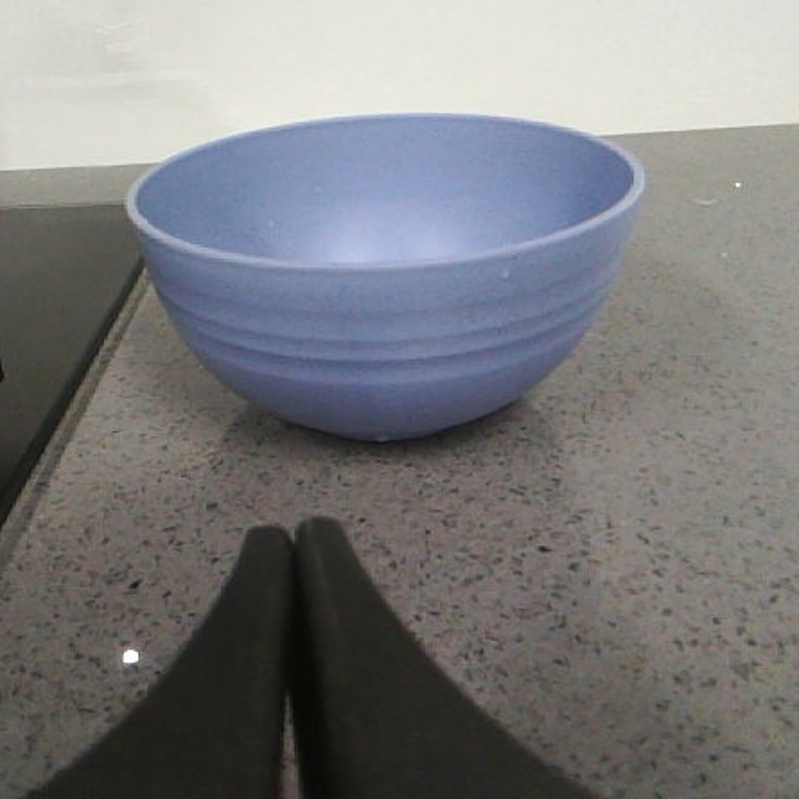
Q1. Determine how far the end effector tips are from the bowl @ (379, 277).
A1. Looks like 3.7 inches.

